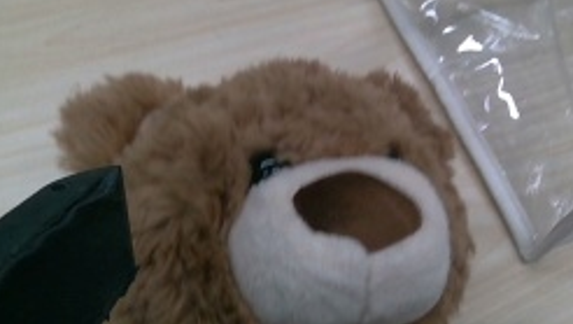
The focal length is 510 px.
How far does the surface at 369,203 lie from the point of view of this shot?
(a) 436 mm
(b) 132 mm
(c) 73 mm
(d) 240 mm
(b) 132 mm
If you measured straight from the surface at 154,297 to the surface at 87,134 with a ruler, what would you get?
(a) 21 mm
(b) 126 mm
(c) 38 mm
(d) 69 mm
(d) 69 mm
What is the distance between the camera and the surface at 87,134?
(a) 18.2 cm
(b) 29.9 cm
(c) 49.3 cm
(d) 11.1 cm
(a) 18.2 cm
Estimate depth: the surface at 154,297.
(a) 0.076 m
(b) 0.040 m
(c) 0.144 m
(c) 0.144 m
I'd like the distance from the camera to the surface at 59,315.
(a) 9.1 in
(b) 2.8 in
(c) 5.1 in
(b) 2.8 in
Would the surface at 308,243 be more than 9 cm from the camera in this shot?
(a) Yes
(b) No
(a) Yes
